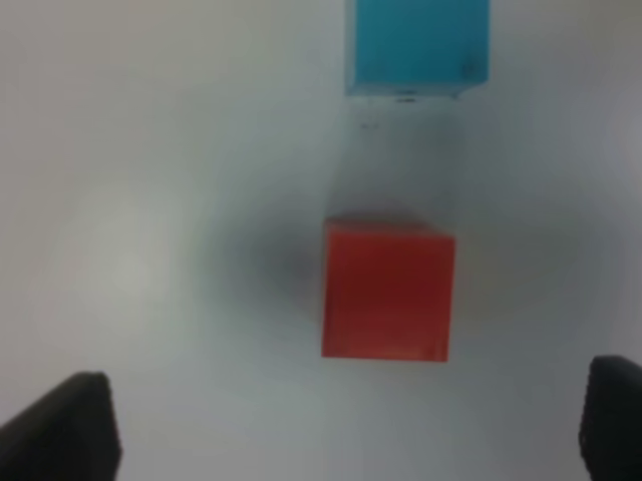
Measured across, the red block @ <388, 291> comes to 4 cm.
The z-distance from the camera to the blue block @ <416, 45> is 17 cm.
